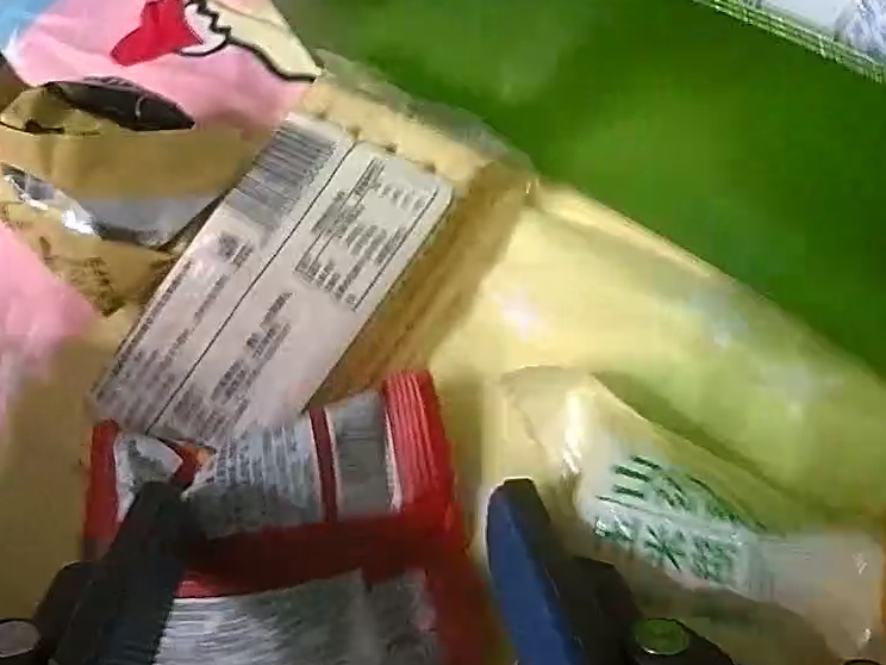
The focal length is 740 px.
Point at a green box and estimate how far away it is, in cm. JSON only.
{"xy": [763, 161], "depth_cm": 9.1}
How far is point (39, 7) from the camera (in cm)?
25.4
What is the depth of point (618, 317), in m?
0.134
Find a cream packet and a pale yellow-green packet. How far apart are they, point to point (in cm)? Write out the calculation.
Cream packet: at (301, 280), depth ≈ 14.6 cm
Pale yellow-green packet: at (692, 519), depth ≈ 9.8 cm
Gap in the image plane ≈ 7.1 cm
Depth gap = 14.6 - 9.8 = 4.8 cm
Straight-line distance = √(gap in the image plane² + depth gap²) = √(7.1² + 4.8²) = 8.6 cm
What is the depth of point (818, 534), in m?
0.087
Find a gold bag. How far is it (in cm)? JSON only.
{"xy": [87, 197], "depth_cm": 15.1}
